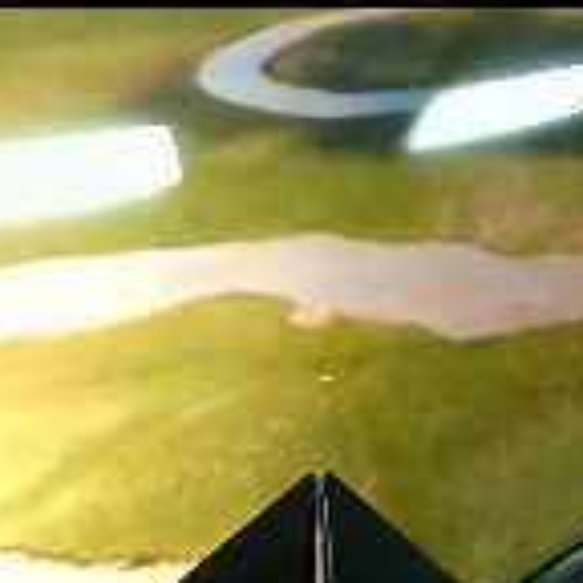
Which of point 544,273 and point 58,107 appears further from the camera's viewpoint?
point 544,273

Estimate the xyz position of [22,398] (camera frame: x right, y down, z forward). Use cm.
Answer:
(-12.8, 5.1, 46.2)

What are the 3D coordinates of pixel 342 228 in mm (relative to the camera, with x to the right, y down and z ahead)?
(30, -38, 588)

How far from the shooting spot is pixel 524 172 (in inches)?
27.42

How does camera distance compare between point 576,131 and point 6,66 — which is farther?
point 576,131

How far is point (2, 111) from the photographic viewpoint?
1.553 feet

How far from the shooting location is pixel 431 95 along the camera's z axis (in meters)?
0.646

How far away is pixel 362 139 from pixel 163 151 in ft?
0.464

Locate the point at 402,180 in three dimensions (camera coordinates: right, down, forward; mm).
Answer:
(71, -70, 623)

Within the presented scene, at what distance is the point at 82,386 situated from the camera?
0.480 metres

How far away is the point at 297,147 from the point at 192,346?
0.137 m

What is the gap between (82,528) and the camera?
474mm

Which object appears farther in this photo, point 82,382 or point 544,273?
point 544,273

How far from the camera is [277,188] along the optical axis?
562 mm

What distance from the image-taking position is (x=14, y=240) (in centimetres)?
46.7

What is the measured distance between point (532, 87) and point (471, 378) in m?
0.221

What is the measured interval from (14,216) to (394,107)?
264 millimetres

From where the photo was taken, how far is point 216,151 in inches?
21.21

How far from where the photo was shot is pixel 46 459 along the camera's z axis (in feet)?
1.529

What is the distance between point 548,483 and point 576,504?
36 mm

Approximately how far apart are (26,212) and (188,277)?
0.092m
